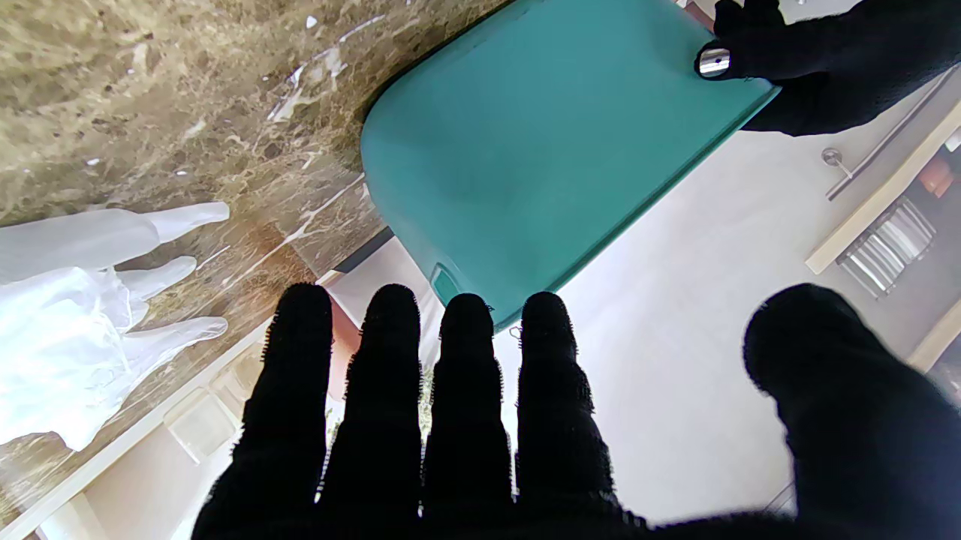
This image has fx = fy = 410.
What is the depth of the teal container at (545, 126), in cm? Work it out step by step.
Real size ≈ 13.9 cm
Edges: (464, 34), (633, 221)
Size in the image = √((633 - 464)² + (221 - 34)²) = 252 px
Distance from the camera = focal length · real size / size in the image = 410 · 13.9 / 252 = 22.6 cm
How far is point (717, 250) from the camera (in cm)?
61.0
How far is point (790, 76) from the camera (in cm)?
21.2
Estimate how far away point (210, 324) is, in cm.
32.9
